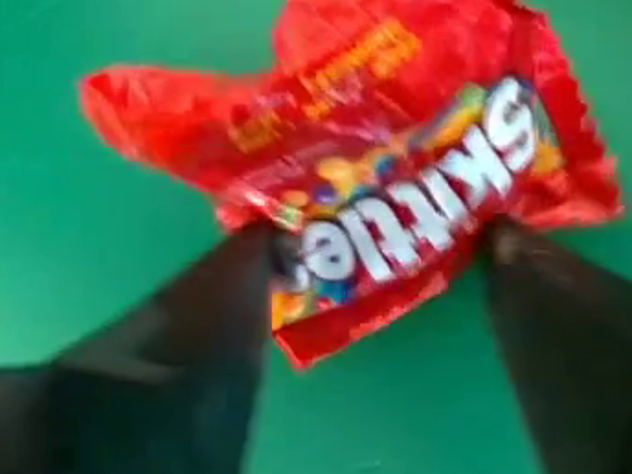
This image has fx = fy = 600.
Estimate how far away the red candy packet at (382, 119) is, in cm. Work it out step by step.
Physical size: about 6.1 cm
Endpoints: (220, 212), (547, 26)
Apparent size = sqrt((547 - 220)^2 + (212 - 26)^2) = 376 px
Depth = focal length * physical size / apparent size = 600 * 6.1 / 376 = 9.7 cm
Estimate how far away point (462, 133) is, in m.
0.09
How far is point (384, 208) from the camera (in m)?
0.09
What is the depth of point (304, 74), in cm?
9.0
